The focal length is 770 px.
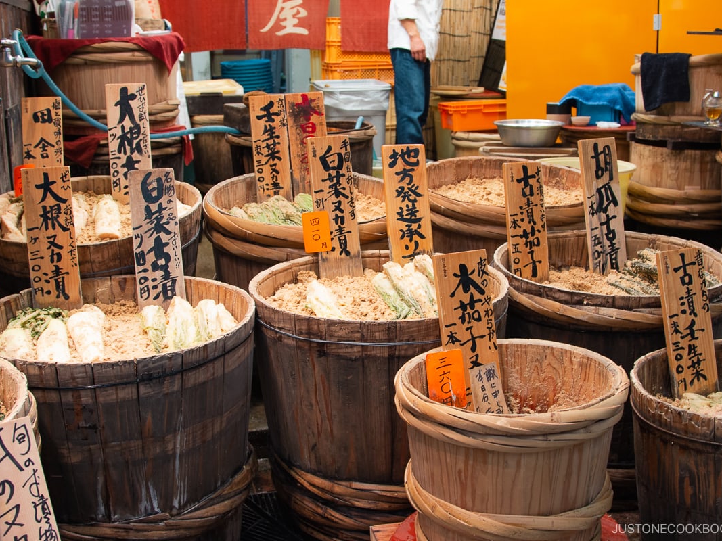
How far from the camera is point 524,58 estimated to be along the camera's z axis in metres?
9.15

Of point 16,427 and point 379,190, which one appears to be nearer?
point 16,427

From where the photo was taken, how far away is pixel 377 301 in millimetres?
3257

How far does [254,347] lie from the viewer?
3281 mm

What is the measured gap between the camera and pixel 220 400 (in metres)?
2.81

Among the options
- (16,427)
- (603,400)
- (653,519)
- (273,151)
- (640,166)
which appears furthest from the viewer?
(640,166)

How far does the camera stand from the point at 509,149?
6783mm

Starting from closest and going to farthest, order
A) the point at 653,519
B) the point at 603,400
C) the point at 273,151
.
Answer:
the point at 603,400
the point at 653,519
the point at 273,151

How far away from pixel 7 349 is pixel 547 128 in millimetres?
5160

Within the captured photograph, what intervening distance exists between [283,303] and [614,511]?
1.72m

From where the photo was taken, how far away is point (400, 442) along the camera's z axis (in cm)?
301

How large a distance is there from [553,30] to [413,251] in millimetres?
6333

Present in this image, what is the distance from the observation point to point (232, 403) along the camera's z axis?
2.89m

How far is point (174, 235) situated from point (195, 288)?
0.87ft

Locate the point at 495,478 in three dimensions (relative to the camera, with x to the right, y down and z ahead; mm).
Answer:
(398, 614, 2265)

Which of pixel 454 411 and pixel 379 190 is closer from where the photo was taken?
pixel 454 411

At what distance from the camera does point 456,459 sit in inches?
90.4

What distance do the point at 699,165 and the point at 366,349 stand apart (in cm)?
453

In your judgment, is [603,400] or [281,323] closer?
[603,400]

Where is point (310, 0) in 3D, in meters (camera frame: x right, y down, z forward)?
(-0.64, -3.39, 9.66)

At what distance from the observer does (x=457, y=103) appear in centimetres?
891

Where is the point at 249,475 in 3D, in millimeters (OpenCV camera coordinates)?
(-445, 818, 3070)

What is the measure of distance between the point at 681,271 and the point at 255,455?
187 centimetres
